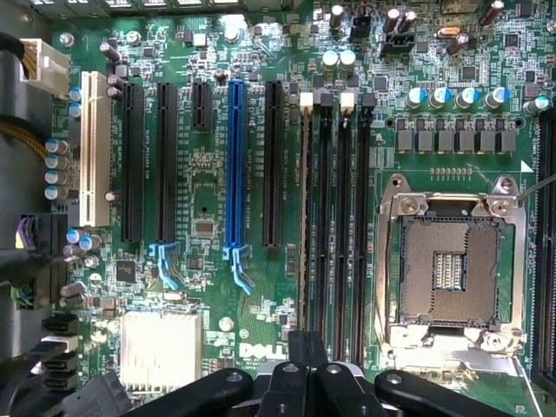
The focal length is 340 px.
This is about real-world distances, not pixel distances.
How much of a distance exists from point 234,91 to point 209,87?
0.055 feet

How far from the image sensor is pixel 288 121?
192mm

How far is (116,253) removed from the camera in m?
0.204

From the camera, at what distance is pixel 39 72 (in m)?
0.181

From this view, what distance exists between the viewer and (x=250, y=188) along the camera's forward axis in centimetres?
19.5

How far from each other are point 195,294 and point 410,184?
5.39 inches

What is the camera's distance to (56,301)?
0.650 ft

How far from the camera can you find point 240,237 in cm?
18.9

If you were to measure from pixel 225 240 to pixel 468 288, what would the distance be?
0.134 meters

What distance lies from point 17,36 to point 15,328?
16.7cm

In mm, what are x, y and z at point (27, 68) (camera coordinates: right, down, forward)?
(-130, -75, 175)

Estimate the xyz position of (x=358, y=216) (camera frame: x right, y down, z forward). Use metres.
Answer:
(0.044, 0.002, 0.187)

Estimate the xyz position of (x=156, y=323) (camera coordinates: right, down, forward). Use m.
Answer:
(-0.068, 0.063, 0.193)

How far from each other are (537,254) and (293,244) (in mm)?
130

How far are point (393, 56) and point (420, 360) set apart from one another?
164 millimetres

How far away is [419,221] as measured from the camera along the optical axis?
183 mm

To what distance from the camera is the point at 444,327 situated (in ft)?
0.602

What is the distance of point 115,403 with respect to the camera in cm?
15.8
